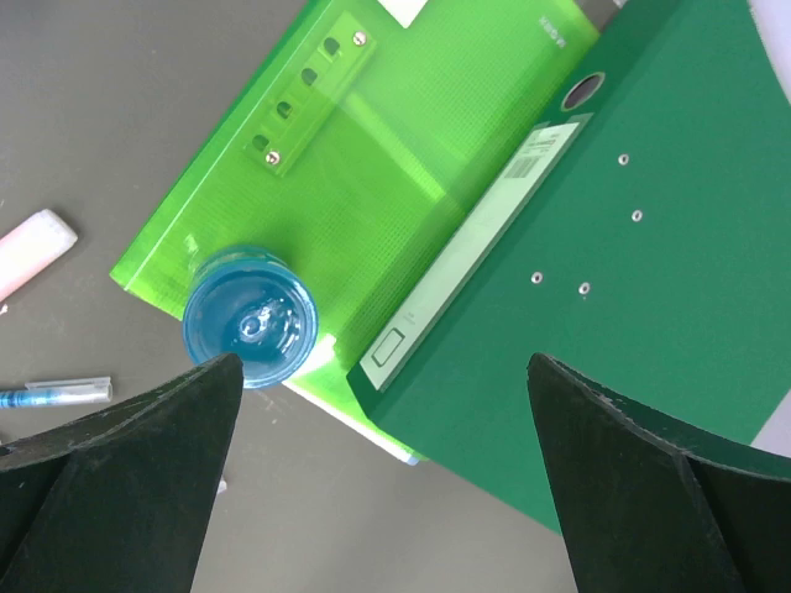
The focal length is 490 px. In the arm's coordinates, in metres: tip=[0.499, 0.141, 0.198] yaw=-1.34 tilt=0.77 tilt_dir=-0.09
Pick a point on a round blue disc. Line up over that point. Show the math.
Round blue disc: at (251, 331)
Going straight down, the gripper lands at: (306, 292)
Gap right in the picture ≈ -0.036 m
Gap up in the picture ≈ -0.009 m
Picture right, in the arm's axes = (cos(yaw), sin(yaw)) = (cos(-1.34), sin(-1.34)) = (0.229, -0.973)
Picture up, in the arm's axes = (-sin(yaw), cos(yaw)) = (0.973, 0.229)
Move = gap right × picture right + gap up × picture up = -0.036 × (0.229, -0.973) + (-0.009) × (0.973, 0.229) = (-0.017, 0.033) m
Goal = tip + move = (0.499, 0.141) + (-0.017, 0.033) = (0.482, 0.174) m
Length of the move = √((-0.017)² + 0.033²) = 0.037 m
Already lined up (within 0.02 m)? 0.037 ≥ 0.02, so no
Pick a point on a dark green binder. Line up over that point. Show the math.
Dark green binder: at (655, 247)
Going straight down, the gripper lands at: (306, 292)
Gap right in the picture ≈ 0.197 m
Gap up in the picture ≈ 0.032 m
Picture right, in the arm's axes = (cos(yaw), sin(yaw)) = (cos(-1.34), sin(-1.34)) = (0.229, -0.973)
Picture up, in the arm's axes = (-sin(yaw), cos(yaw)) = (0.973, 0.229)
Move = gap right × picture right + gap up × picture up = 0.197 × (0.229, -0.973) + 0.032 × (0.973, 0.229) = (0.076, -0.184) m
Goal = tip + move = (0.499, 0.141) + (0.076, -0.184) = (0.575, -0.043) m
Length of the move = √(0.076² + (-0.184)²) = 0.199 m
Already lined up (within 0.02 m)? 0.199 ≥ 0.02, so no
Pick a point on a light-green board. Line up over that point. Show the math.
Light-green board: at (371, 159)
Going straight down, the gripper lands at: (306, 292)
Gap right in the picture ≈ 0.041 m
Gap up in the picture ≈ 0.084 m
Picture right, in the arm's axes = (cos(yaw), sin(yaw)) = (cos(-1.34), sin(-1.34)) = (0.229, -0.973)
Picture up, in the arm's axes = (-sin(yaw), cos(yaw)) = (0.973, 0.229)
Move = gap right × picture right + gap up × picture up = 0.041 × (0.229, -0.973) + 0.084 × (0.973, 0.229) = (0.091, -0.021) m
Goal = tip + move = (0.499, 0.141) + (0.091, -0.021) = (0.590, 0.120) m
Length of the move = √(0.091² + (-0.021)²) = 0.093 m
Already lined up (within 0.02 m)? 0.093 ≥ 0.02, so no
